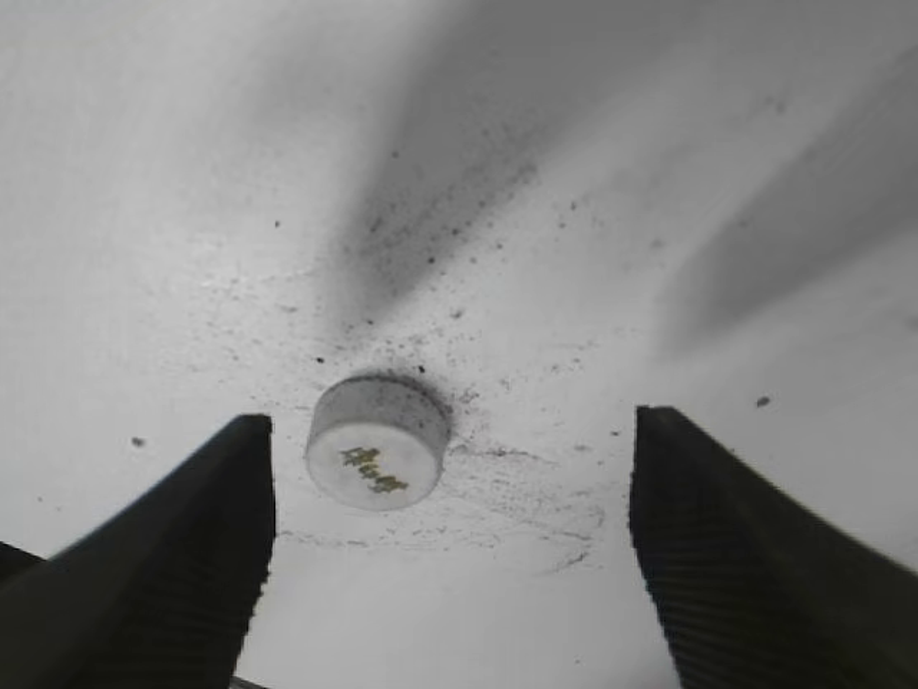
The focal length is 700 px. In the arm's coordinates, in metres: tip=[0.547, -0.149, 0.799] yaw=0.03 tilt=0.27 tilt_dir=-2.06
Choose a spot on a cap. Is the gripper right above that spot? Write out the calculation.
Cap: pixel (376, 441)
Spot straight below the gripper: (470, 367)
Gap right in the image ≈ -0.017 m
Gap up in the image ≈ -0.010 m
Image right, in the arm's axes = (cos(yaw), sin(yaw)) = (cos(0.03), sin(0.03)) = (1.000, 0.030)
Image up, in the arm's axes = (-sin(yaw), cos(yaw)) = (-0.030, 1.000)
Move = gap right × image right + gap up × image up = -0.017 × (1.000, 0.030) + (-0.010) × (-0.030, 1.000) = (-0.017, -0.011) m
New position = tip + move = (0.547, -0.149) + (-0.017, -0.011) = (0.530, -0.160) m
Distance to move = √((-0.017)² + (-0.011)²) = 0.02025 m
Lined up (within 0.02 m)? 0.02025 ≥ 0.02, so no
